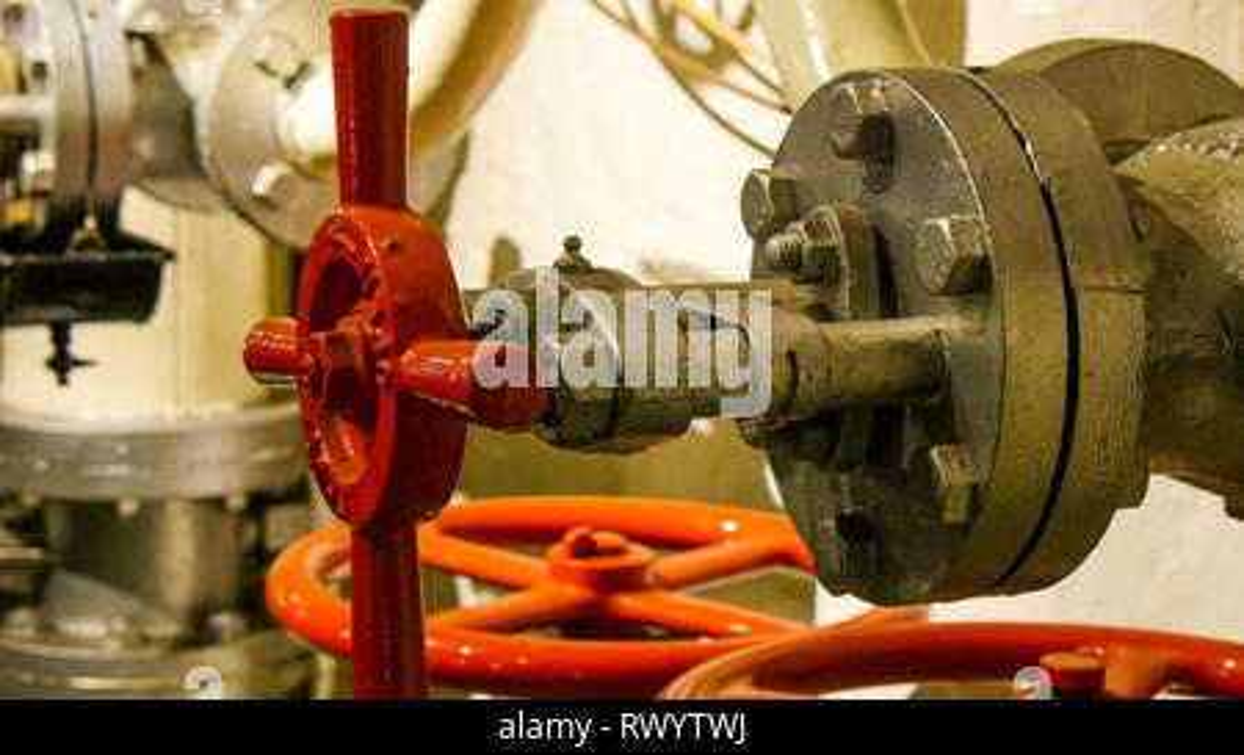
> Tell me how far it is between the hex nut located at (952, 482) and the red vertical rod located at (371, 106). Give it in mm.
298
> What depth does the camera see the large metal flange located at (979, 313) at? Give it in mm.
1048
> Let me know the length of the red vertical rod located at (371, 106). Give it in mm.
84
